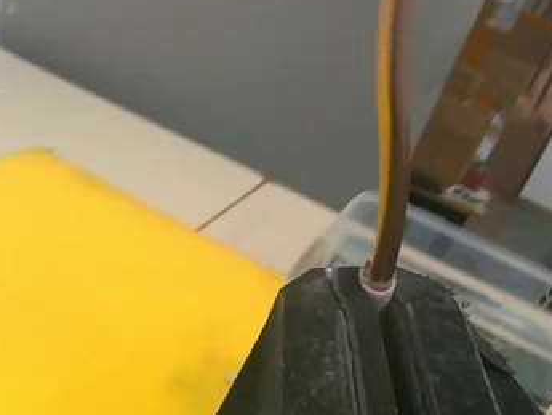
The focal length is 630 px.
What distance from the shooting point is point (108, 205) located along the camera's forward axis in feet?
1.46

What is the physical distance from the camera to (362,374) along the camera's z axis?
0.07 metres

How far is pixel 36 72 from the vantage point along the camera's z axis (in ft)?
2.27

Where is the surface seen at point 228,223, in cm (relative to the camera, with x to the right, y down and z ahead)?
(-3.9, 1.4, 52.9)

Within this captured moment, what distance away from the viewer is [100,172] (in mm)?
529

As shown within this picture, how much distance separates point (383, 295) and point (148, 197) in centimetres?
45.8

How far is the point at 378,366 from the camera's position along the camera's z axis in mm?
66

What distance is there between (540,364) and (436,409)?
39.6 centimetres

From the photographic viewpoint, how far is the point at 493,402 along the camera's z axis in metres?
0.06

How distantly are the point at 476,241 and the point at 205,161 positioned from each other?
0.927ft

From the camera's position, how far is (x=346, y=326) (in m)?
0.07

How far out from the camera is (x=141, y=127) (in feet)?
2.17

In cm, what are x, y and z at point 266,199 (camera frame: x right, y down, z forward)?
(-0.8, -0.6, 60.9)

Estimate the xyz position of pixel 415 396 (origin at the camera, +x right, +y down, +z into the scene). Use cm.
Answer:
(1.4, 1.9, 6.1)

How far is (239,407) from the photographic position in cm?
6.6
